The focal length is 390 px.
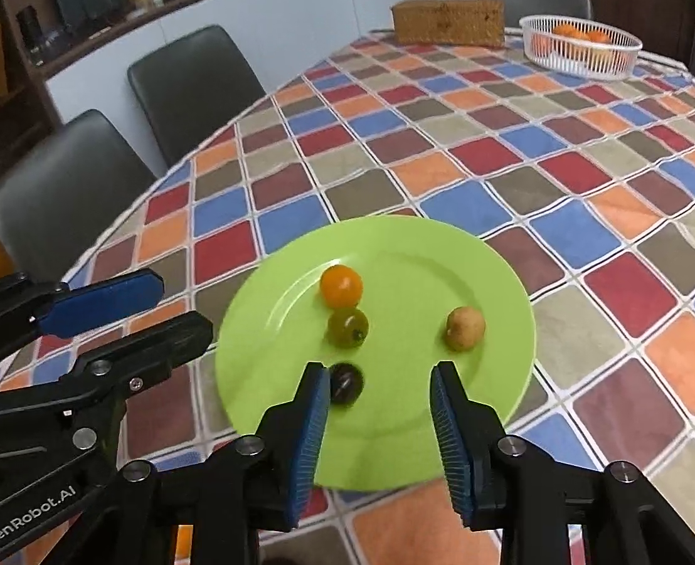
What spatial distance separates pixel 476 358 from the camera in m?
0.229

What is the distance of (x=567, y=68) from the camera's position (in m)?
0.545

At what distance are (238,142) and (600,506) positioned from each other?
0.585 metres

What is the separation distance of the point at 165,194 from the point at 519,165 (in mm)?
444

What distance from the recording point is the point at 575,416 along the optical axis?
197 millimetres

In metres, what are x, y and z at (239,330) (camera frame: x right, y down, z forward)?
(-0.078, 0.035, 0.273)

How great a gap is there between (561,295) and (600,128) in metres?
0.311

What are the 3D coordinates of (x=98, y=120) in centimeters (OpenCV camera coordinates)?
(-56.7, -35.1, 67.9)

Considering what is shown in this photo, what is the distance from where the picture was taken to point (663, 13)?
1.127m

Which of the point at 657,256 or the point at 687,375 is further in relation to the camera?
the point at 657,256

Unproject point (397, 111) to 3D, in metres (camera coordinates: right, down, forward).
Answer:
(0.067, -0.239, 0.503)

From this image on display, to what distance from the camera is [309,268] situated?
1.003ft

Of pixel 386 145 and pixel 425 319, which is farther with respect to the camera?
pixel 386 145

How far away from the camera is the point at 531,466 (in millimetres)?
68

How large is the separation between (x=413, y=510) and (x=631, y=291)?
0.740 feet

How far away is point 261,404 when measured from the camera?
23.3 cm

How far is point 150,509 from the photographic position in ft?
0.194

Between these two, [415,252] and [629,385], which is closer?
[629,385]

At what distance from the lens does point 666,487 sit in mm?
146

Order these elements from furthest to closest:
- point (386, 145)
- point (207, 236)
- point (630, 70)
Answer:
1. point (630, 70)
2. point (386, 145)
3. point (207, 236)

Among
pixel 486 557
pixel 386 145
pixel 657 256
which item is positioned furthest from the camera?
pixel 386 145

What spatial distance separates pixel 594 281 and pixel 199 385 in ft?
1.022

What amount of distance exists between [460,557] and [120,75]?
1131 millimetres
